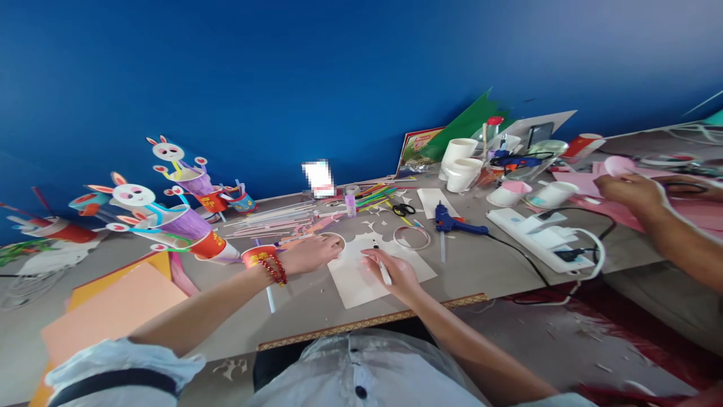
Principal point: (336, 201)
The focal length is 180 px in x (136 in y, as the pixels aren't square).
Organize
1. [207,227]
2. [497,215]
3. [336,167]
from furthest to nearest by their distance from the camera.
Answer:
1. [336,167]
2. [497,215]
3. [207,227]

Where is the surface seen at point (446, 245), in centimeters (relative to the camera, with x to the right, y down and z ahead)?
(25.9, 13.7, 41.6)

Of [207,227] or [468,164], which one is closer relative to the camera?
[207,227]

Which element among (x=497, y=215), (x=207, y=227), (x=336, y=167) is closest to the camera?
(x=207, y=227)

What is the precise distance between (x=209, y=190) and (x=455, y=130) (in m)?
0.716

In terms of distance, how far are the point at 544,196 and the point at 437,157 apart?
1.001 ft

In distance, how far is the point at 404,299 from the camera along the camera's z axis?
1.015 ft

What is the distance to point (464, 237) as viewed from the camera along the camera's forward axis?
1.384 feet

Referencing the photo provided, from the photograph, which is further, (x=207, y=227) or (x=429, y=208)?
(x=429, y=208)

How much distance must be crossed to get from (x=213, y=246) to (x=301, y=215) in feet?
0.776

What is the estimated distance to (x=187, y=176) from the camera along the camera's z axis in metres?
0.440

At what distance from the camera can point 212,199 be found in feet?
1.612

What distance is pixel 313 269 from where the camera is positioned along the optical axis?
319 mm

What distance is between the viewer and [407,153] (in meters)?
0.538

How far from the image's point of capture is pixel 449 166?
516 mm

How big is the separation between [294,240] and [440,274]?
0.353 metres

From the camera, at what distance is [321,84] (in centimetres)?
56.3

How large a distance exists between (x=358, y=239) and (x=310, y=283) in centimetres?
17.3

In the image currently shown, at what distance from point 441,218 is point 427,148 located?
0.291 m

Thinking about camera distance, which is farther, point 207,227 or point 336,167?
point 336,167

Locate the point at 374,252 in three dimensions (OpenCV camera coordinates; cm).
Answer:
(7.5, 13.6, 35.4)

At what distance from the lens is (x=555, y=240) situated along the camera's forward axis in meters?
0.340

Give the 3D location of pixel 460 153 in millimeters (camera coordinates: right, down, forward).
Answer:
(346, -179, 496)
